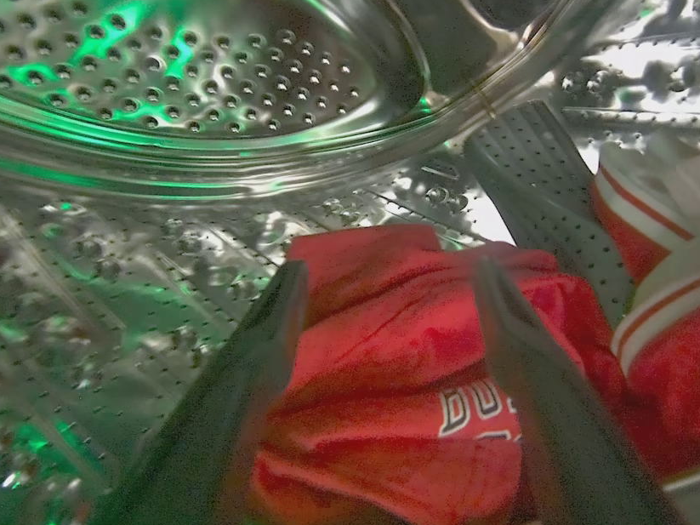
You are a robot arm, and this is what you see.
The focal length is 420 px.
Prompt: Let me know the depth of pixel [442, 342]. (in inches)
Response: Roughly 6.1 inches.

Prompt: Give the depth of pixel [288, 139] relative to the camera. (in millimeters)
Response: Estimated at 345 millimeters.

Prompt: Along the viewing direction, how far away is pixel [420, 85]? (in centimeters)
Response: 32.5 centimeters.

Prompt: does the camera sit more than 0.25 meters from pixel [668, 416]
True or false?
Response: False.

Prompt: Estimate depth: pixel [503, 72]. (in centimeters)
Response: It's about 30.9 centimeters away.

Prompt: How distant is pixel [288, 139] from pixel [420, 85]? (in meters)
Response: ~0.115 meters

